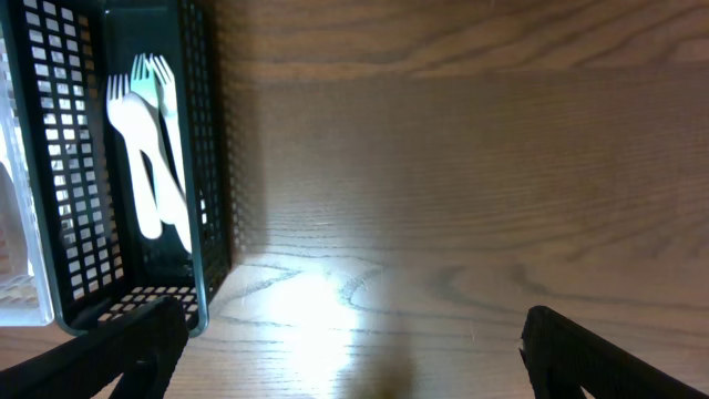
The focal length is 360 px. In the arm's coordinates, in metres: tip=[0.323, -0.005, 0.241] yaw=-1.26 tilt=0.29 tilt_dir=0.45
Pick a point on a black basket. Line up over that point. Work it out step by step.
Black basket: at (74, 40)
Spot straight below the gripper: (363, 196)
Error right in the image ≈ -0.243 m
Error up in the image ≈ 0.135 m
Image right, in the arm's axes = (cos(yaw), sin(yaw)) = (cos(-1.26), sin(-1.26)) = (0.306, -0.952)
Image up, in the arm's axes = (-sin(yaw), cos(yaw)) = (0.952, 0.306)
Move = error right * image right + error up * image up = -0.243 * (0.306, -0.952) + 0.135 * (0.952, 0.306) = (0.054, 0.273) m
Target = tip + move = (0.323, -0.005) + (0.054, 0.273) = (0.377, 0.268) m
Distance to move = sqrt(0.054^2 + 0.273^2) = 0.278 m
Already lined up (within 0.02 m)? 0.278 >= 0.02, so no
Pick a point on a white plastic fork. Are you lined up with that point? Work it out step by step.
White plastic fork: at (156, 61)
Spot straight below the gripper: (363, 196)
Error right in the image ≈ -0.186 m
Error up in the image ≈ 0.122 m
Image right, in the arm's axes = (cos(yaw), sin(yaw)) = (cos(-1.26), sin(-1.26)) = (0.306, -0.952)
Image up, in the arm's axes = (-sin(yaw), cos(yaw)) = (0.952, 0.306)
Move = error right * image right + error up * image up = -0.186 * (0.306, -0.952) + 0.122 * (0.952, 0.306) = (0.059, 0.214) m
Target = tip + move = (0.323, -0.005) + (0.059, 0.214) = (0.382, 0.209) m
Distance to move = sqrt(0.059^2 + 0.214^2) = 0.222 m
Lined up (within 0.02 m)? 0.222 >= 0.02, so no
